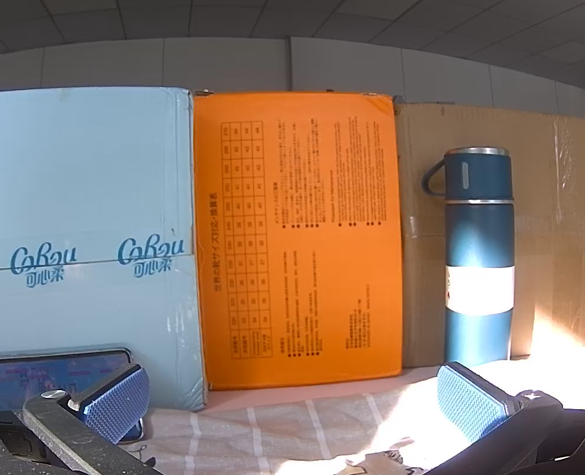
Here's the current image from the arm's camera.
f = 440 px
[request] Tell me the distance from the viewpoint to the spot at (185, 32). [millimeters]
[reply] Somewhere near 3734 millimeters.
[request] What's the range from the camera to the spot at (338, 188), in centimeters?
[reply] Close to 41.9 centimeters.
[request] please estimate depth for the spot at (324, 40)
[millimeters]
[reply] The spot at (324, 40) sits about 4050 millimeters away.
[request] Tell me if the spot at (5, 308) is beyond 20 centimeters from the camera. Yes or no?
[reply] yes
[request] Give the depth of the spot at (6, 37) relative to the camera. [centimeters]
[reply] 305.2 centimeters or so.
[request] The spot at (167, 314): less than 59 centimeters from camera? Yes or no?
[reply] yes
